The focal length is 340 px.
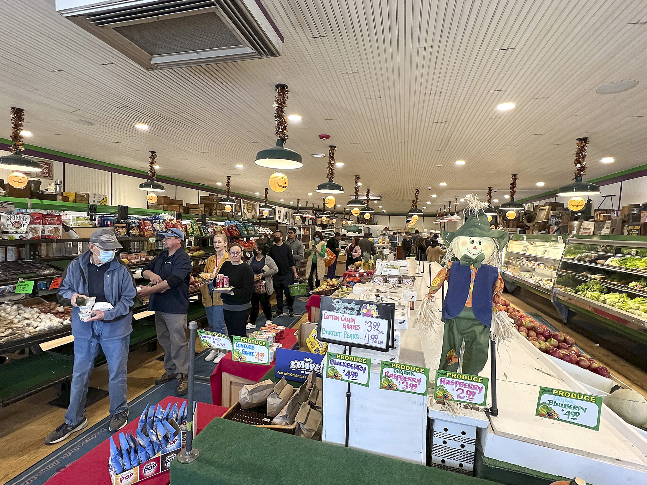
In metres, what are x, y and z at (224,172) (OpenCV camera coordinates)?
(-3.80, -2.66, 12.71)

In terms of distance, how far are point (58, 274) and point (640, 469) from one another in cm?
505

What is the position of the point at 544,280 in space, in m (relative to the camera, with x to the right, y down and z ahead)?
(5.66, 0.98, 8.82)

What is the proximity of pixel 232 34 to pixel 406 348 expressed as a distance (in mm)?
3002

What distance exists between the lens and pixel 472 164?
9862 mm

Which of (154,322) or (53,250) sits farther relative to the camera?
(154,322)

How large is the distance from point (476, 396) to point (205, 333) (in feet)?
4.39

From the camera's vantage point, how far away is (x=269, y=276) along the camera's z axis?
6.27 meters

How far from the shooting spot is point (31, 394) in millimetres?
3111

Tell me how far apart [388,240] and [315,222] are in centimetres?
715

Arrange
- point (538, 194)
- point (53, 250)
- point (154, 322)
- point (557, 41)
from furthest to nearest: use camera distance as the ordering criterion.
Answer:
point (538, 194) > point (154, 322) > point (53, 250) > point (557, 41)

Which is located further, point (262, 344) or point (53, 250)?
point (53, 250)

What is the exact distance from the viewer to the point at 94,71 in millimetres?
4551

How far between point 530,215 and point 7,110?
17.5 metres

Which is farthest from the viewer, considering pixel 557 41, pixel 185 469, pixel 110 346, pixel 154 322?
pixel 154 322

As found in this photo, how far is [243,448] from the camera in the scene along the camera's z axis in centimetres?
163

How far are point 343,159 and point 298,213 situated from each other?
8.15m

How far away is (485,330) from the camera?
1820mm

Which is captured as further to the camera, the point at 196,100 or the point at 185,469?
the point at 196,100

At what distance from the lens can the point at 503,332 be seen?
189 centimetres

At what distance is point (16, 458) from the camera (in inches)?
104

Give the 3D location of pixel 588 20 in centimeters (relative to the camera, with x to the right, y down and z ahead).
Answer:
(248, -208, 325)

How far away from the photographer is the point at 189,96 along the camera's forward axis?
5340mm
